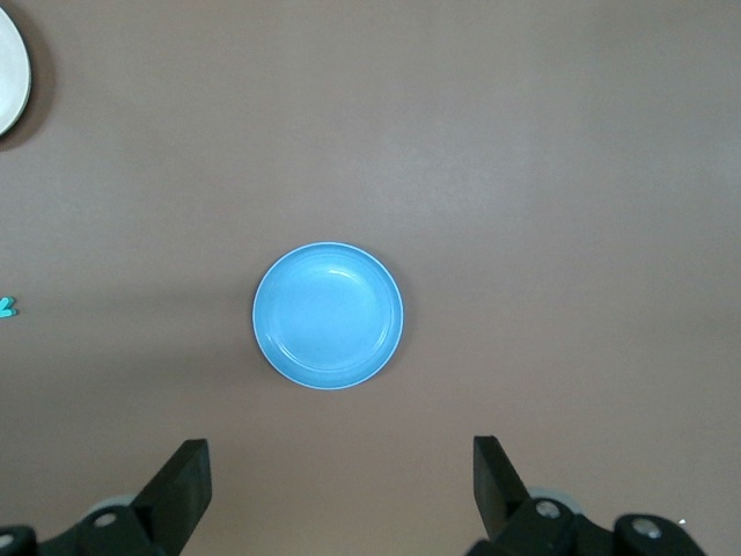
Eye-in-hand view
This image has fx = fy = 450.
Operator: need width of the blue plate near (328, 312)
(Unit: mm) Reply in plain English.
Robot: I'd put it at 197mm.
Operator: Need depth of the blue plate near (328, 312) from the camera. (Unit: mm) Reply in plain English.
Robot: The camera is 605mm from the blue plate near (328, 312).
